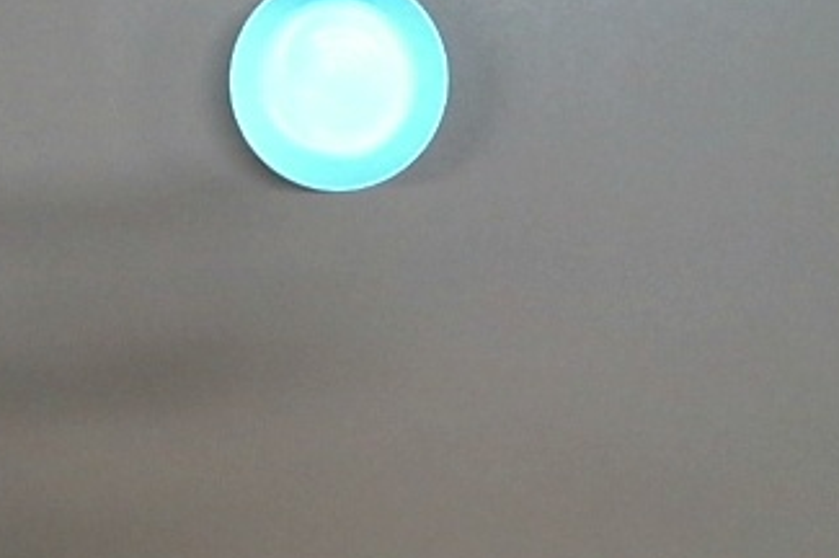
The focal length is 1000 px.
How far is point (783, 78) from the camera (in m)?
0.58
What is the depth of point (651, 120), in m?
0.59
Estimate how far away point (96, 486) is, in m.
0.65
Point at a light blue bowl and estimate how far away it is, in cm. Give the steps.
Pixel: (336, 58)
Edges: (231, 80), (447, 80)
Apparent span = 447 − 231 = 216 px
Physical span ≈ 12.2 cm
Distance = focal length × physical span / apparent span = 1000 × 12.2 / 216 = 56.5 cm
